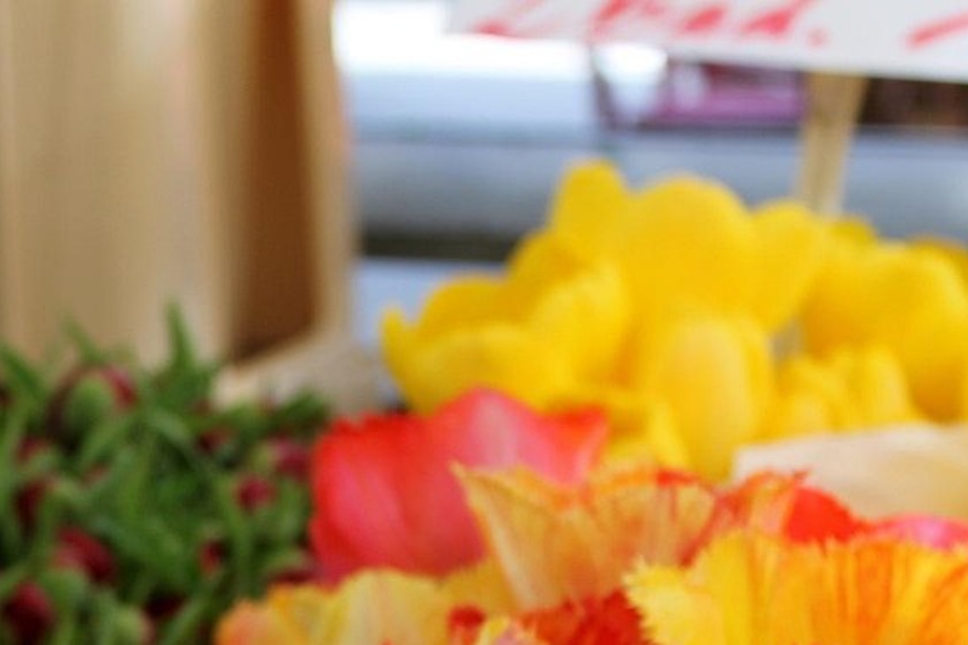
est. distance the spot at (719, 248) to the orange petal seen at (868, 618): 478 millimeters
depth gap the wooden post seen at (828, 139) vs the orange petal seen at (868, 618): 654 millimeters
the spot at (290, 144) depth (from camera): 1925 millimeters
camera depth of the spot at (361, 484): 1018 millimeters
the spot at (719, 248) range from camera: 1223 millimeters
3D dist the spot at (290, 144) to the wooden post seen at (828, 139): 543 millimeters
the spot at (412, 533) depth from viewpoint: 1016 millimeters
